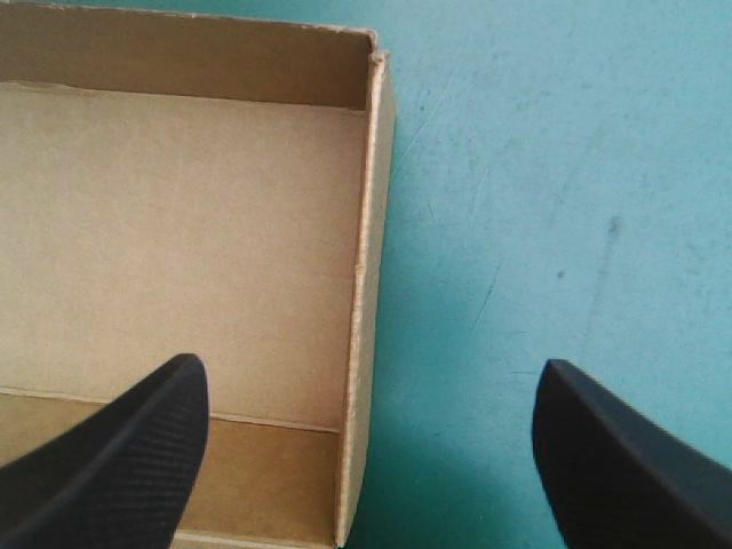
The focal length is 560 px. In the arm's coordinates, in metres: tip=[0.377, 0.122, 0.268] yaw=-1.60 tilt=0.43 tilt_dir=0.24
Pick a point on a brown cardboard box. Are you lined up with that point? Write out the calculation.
Brown cardboard box: pixel (195, 160)
Spot straight below the gripper: (405, 326)
Offset right in the image ≈ -0.119 m
Offset up in the image ≈ 0.090 m
Image right, in the arm's axes = (cos(yaw), sin(yaw)) = (cos(-1.60), sin(-1.60)) = (-0.029, -1.000)
Image up, in the arm's axes = (-sin(yaw), cos(yaw)) = (1.000, -0.029)
Move = offset right × image right + offset up × image up = -0.119 × (-0.029, -1.000) + 0.090 × (1.000, -0.029) = (0.093, 0.116) m
New position = tip + move = (0.377, 0.122) + (0.093, 0.116) = (0.470, 0.238) m
Distance to move = √(0.093² + 0.116²) = 0.149 m
Lined up (within 0.02 m)? 0.149 ≥ 0.02, so no
